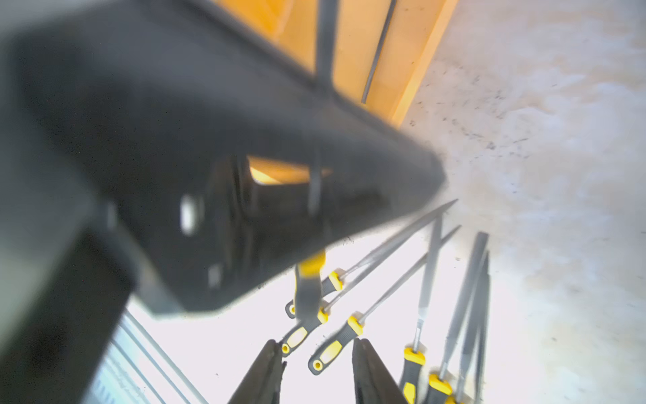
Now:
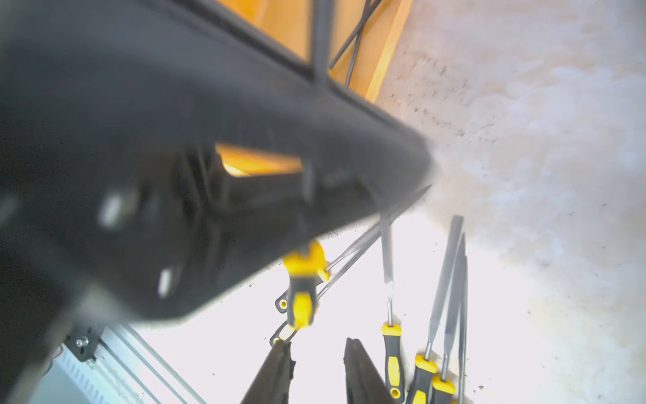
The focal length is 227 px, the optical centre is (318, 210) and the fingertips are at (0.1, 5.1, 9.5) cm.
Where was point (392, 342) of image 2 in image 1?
[413, 368]
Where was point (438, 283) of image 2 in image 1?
[457, 301]
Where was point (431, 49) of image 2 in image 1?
[464, 57]
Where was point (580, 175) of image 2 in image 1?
[618, 199]
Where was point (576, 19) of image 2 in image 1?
[625, 32]
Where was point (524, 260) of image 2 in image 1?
[552, 284]
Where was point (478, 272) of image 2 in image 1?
[503, 294]
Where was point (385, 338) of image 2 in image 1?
[406, 362]
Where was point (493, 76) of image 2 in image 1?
[530, 89]
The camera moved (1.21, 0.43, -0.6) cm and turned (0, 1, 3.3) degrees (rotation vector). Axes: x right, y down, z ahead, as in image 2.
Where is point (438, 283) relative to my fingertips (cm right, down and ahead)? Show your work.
Same point in image 1: (457, 301)
Lens distortion: small
With the camera's turn undone = (457, 301) rotated by (0, -1, -3.3) degrees = (457, 292)
Disparity in x = 457 - 438 = 19 px
Pixels from centre = 457 - 318 = 139 px
Depth = (focal length * move right - pixels from centre * move ahead) / disparity = (227 * 1.21 - 139 * (-0.6)) / 19 = (274.67 - (-83.4)) / 19 = 358.07 / 19 = 18.8 cm
Right of the camera: about 9.9 cm
Down from the camera: about 5.7 cm
Offset = (right, down, depth) - fingertips = (9.9, 5.7, 18.8) - (0.1, 5.1, 9.5) = (9.8, 0.6, 9.3) cm
Would the fingertips close on that exact spot? no
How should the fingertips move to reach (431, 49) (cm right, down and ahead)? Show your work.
Same point in image 1: (464, 57)
Lens distortion: small
With the camera's turn undone = (464, 57) rotated by (0, -1, -3.3) degrees = (450, 51)
Disparity in x = 450 - 431 = 19 px
Pixels from centre = 450 - 318 = 132 px
Depth = (focal length * move right - pixels from centre * move ahead) / disparity = (227 * 1.21 - 132 * (-0.6)) / 19 = (274.67 - (-79.2)) / 19 = 353.87 / 19 = 18.6 cm
Right of the camera: about 9.3 cm
Down from the camera: about -12.3 cm
Offset = (right, down, depth) - fingertips = (9.3, -12.3, 18.6) - (0.1, 5.1, 9.5) = (9.2, -17.4, 9.1) cm
Would the fingertips close on that exact spot? no
